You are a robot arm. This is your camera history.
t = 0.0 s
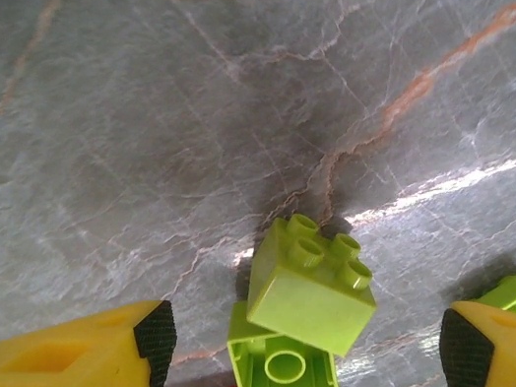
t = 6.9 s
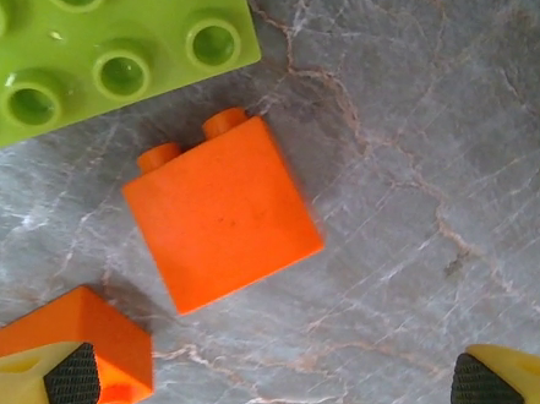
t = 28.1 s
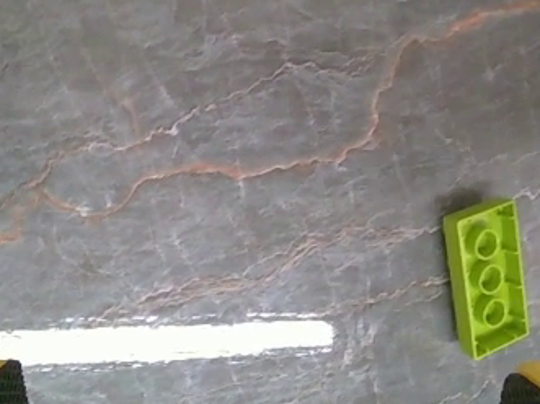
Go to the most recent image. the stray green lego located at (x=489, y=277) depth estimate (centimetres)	28
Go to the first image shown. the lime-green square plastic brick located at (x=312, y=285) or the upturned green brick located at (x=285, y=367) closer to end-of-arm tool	lime-green square plastic brick
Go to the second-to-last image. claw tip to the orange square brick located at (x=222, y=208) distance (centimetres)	3
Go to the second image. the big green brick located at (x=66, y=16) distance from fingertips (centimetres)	7
